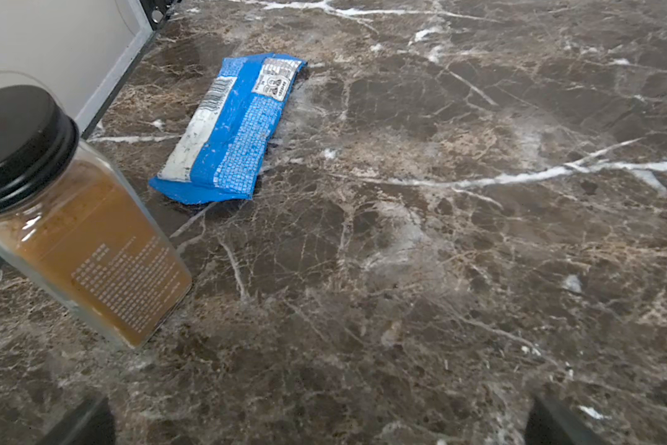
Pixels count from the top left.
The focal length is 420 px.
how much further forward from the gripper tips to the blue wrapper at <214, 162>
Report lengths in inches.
Still 6.2 inches.

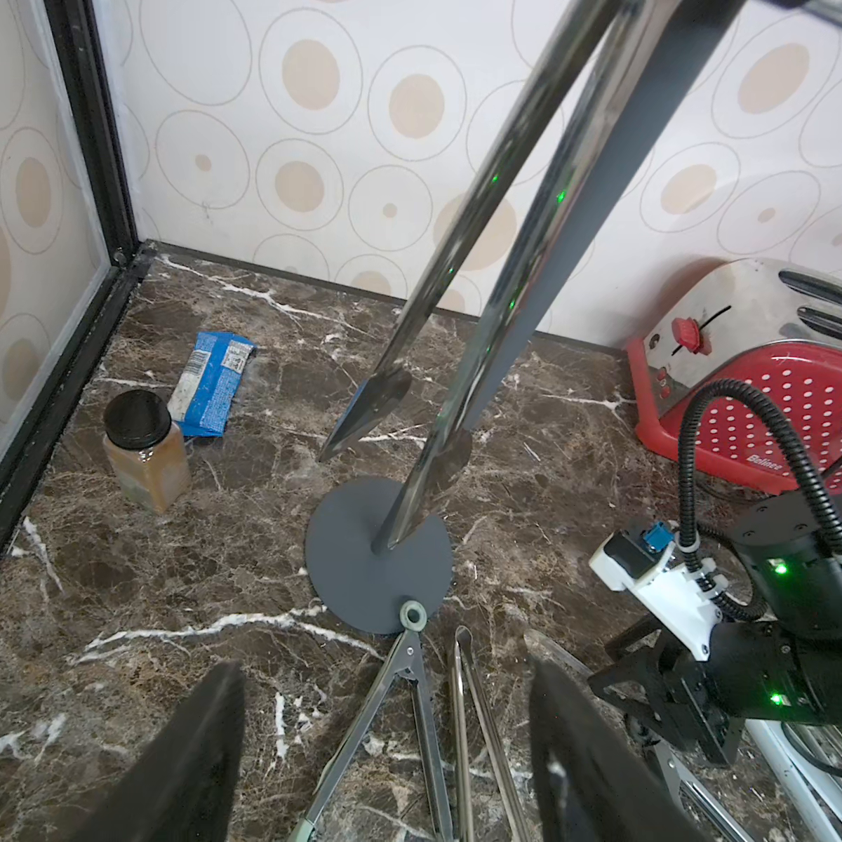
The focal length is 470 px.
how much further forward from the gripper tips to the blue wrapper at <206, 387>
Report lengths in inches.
Still 14.7 inches.

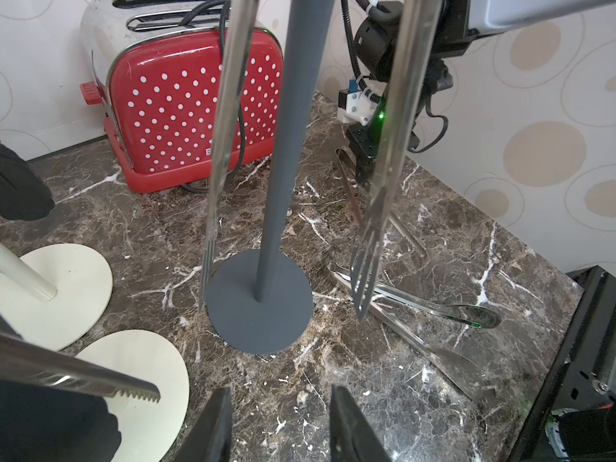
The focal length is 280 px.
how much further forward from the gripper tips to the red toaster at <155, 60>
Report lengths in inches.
Still 12.0 inches.

